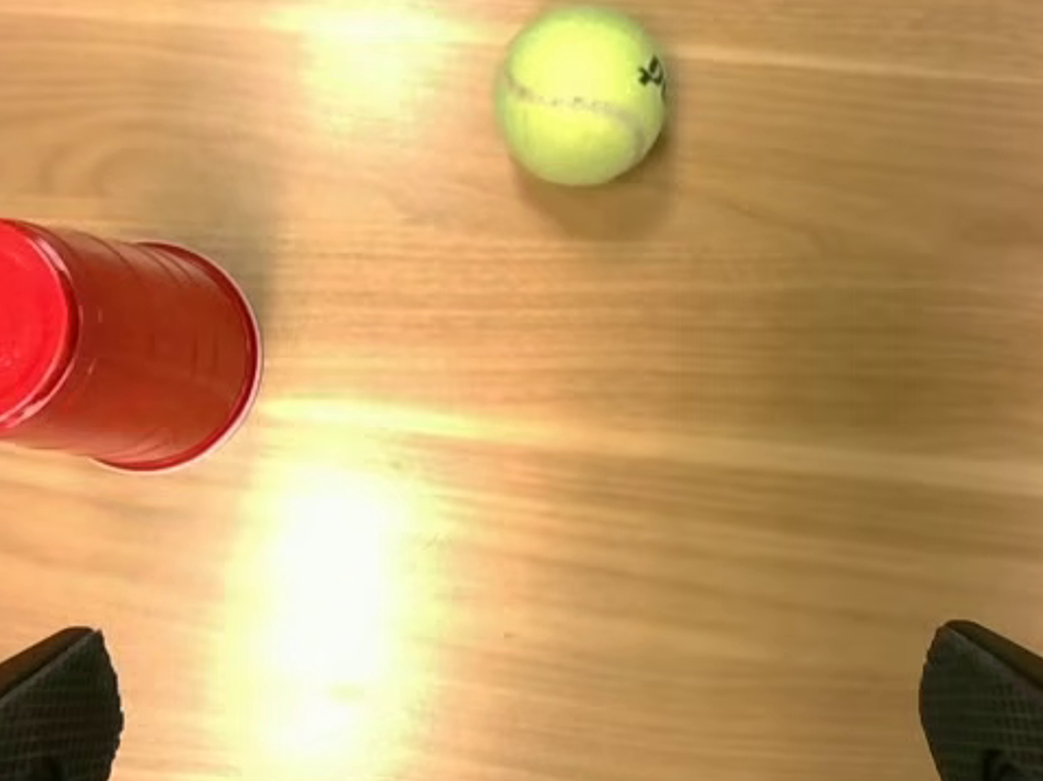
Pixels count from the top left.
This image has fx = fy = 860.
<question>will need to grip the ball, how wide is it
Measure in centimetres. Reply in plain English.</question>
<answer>5.9 cm</answer>
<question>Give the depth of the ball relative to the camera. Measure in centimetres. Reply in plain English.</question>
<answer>29.0 cm from the camera.</answer>
